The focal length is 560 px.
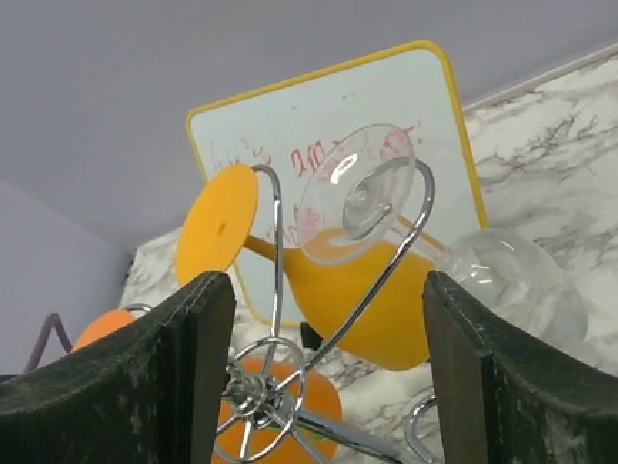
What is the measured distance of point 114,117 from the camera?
2.675ft

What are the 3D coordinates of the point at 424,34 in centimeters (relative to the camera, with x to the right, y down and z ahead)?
(14.0, -23.9, 66.2)

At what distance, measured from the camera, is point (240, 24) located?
0.669 m

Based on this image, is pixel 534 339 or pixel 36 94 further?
pixel 36 94

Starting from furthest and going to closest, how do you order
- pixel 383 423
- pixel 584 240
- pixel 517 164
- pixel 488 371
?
1. pixel 517 164
2. pixel 383 423
3. pixel 584 240
4. pixel 488 371

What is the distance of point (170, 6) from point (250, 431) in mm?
552

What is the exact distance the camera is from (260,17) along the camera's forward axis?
2.157 feet

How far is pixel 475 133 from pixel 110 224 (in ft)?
2.248

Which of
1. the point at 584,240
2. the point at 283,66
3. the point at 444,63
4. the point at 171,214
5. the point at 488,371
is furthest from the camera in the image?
the point at 171,214

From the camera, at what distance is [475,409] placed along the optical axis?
87 millimetres

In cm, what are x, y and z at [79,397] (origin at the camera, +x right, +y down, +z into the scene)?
(-2.9, 2.1, 7.2)

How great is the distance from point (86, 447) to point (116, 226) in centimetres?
103.8

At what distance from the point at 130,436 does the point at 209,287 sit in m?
0.050

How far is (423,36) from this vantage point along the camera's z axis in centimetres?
66.4

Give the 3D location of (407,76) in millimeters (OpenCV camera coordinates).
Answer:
(83, -132, 465)

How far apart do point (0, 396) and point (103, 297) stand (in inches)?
41.04

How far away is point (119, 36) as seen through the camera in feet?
2.281

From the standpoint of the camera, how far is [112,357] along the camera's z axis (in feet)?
0.298

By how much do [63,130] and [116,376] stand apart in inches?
33.55

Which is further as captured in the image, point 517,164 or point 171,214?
point 171,214

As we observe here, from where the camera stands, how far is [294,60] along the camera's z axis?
706 mm

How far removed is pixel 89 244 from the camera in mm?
1065

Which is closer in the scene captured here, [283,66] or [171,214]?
[283,66]
